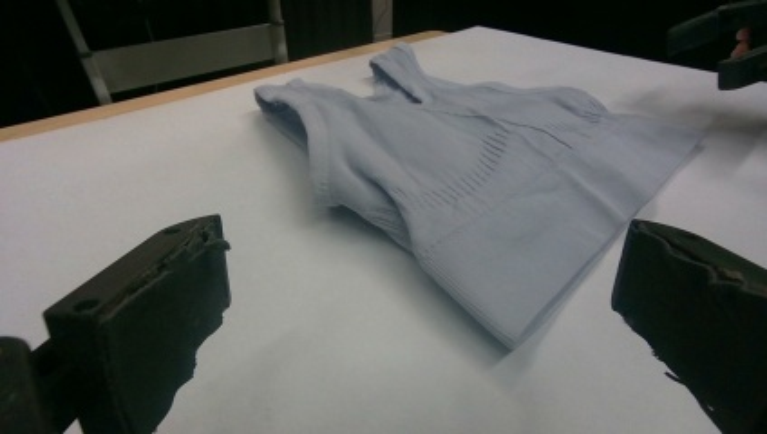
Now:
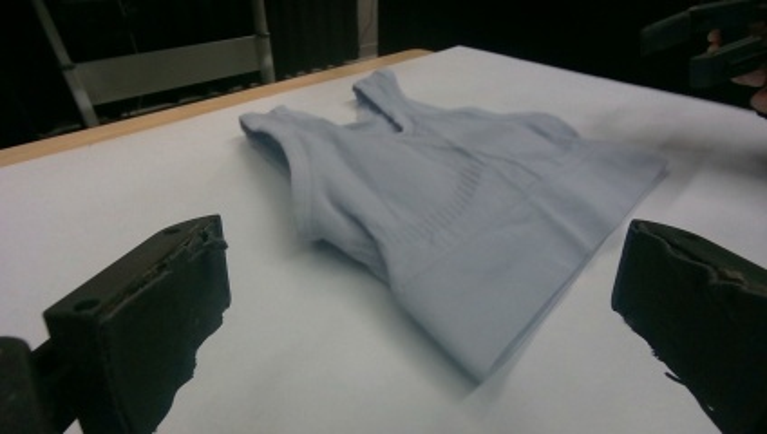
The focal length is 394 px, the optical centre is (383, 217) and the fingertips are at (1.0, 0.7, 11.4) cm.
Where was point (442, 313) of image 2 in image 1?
[468, 278]
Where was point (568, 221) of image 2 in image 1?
[600, 191]
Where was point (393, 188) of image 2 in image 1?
[414, 155]
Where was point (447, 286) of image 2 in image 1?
[473, 251]
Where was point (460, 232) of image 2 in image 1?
[485, 198]
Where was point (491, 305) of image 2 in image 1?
[520, 272]
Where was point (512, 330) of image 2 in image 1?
[543, 297]
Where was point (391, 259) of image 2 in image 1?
[413, 223]
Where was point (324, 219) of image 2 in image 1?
[343, 183]
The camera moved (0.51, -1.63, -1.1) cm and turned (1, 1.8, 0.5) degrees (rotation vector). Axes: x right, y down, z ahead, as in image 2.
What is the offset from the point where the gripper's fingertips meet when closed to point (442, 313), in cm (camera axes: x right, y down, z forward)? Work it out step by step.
Match in image 1: (468, 278)
Lens distortion: small
With the camera's turn undone = (468, 278) rotated by (-1, -1.8, -0.5) degrees = (456, 284)
Disparity in y = 284 - 313 = -29 px
Pixels from centre = 284 - 217 = 67 px
Depth = (focal length * move down - pixels from centre * move ahead) / disparity = (394 * (-1.63) - 67 * (-1.1)) / (-29) = (-642.22 - (-73.7)) / (-29) = -568.52 / (-29) = 19.6 cm
Right of the camera = (x - centre x) * depth / focal length = (442 - 383) * 19.6 / 394 = 2.9 cm
Down from the camera = (y - centre y) * depth / focal length = (313 - 217) * 19.6 / 394 = 4.8 cm
From the fingertips = (right, down, depth) - fingertips = (2.9, 4.8, 19.6) - (1.0, 0.7, 11.4) = (1.9, 4.1, 8.2) cm
Would closing now pinch that exact spot? no
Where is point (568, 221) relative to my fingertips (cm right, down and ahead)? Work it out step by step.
Match in image 1: (600, 191)
Lens distortion: small
With the camera's turn undone = (600, 191) rotated by (-1, -1.8, -0.5) degrees = (584, 196)
Disparity in y = 196 - 221 = -25 px
Pixels from centre = 196 - 217 = -21 px
Depth = (focal length * move down - pixels from centre * move ahead) / disparity = (394 * (-1.63) - (-21) * (-1.1)) / (-25) = (-642.22 - 23.1) / (-25) = -665.32 / (-25) = 26.6 cm
Right of the camera = (x - centre x) * depth / focal length = (568 - 383) * 26.6 / 394 = 12.5 cm
Down from the camera = (y - centre y) * depth / focal length = (221 - 217) * 26.6 / 394 = 0.3 cm
From the fingertips = (right, down, depth) - fingertips = (12.5, 0.3, 26.6) - (1.0, 0.7, 11.4) = (11.5, -0.4, 15.2) cm
Would closing now pinch that exact spot? no
